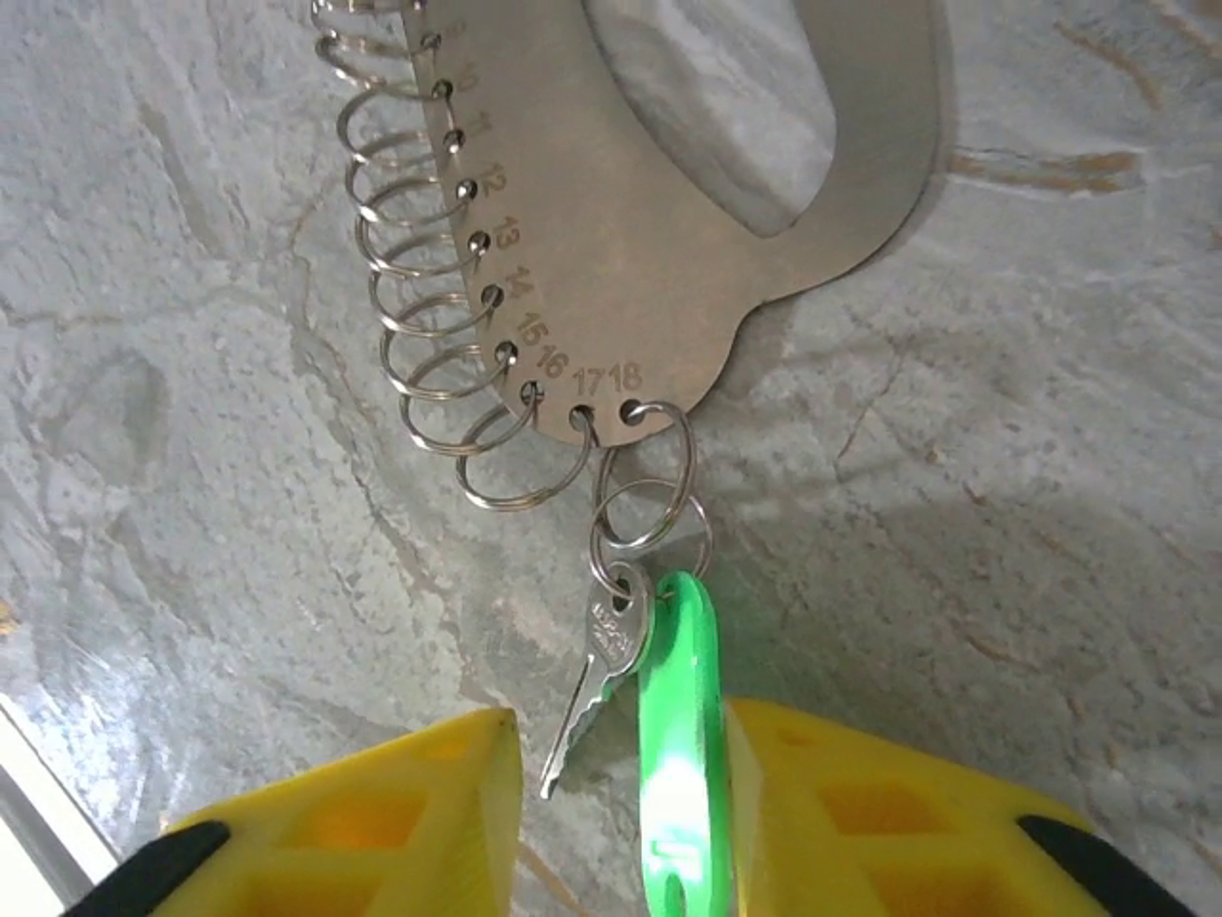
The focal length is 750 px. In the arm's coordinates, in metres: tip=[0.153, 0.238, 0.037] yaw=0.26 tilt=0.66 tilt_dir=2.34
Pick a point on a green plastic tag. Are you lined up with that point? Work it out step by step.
Green plastic tag: pixel (684, 793)
Where the gripper would land if lowered vertically: (647, 724)
Gap right in the picture ≈ 0.006 m
Gap up in the picture ≈ -0.007 m
Picture right, in the arm's axes = (cos(yaw), sin(yaw)) = (cos(0.26), sin(0.26)) = (0.966, 0.257)
Picture up, in the arm's axes = (-sin(yaw), cos(yaw)) = (-0.257, 0.966)
Move = gap right × picture right + gap up × picture up = 0.006 × (0.966, 0.257) + (-0.007) × (-0.257, 0.966) = (0.008, -0.005) m
Target = tip + move = (0.153, 0.238) + (0.008, -0.005) = (0.161, 0.233) m
Length of the move = √(0.008² + (-0.005)²) = 0.009 m
Lined up (within 0.02 m)? 0.009 < 0.02, so yes
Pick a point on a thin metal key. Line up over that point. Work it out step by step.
Thin metal key: pixel (617, 635)
Where the gripper would land if lowered vertically: (647, 724)
Gap right in the picture ≈ -0.009 m
Gap up in the picture ≈ 0.011 m
Picture right, in the arm's axes = (cos(yaw), sin(yaw)) = (cos(0.26), sin(0.26)) = (0.966, 0.257)
Picture up, in the arm's axes = (-sin(yaw), cos(yaw)) = (-0.257, 0.966)
Move = gap right × picture right + gap up × picture up = -0.009 × (0.966, 0.257) + 0.011 × (-0.257, 0.966) = (-0.012, 0.008) m
Target = tip + move = (0.153, 0.238) + (-0.012, 0.008) = (0.141, 0.246) m
Length of the move = √((-0.012)² + 0.008²) = 0.014 m
Lined up before moving (within 0.02 m)? 0.014 < 0.02, so yes
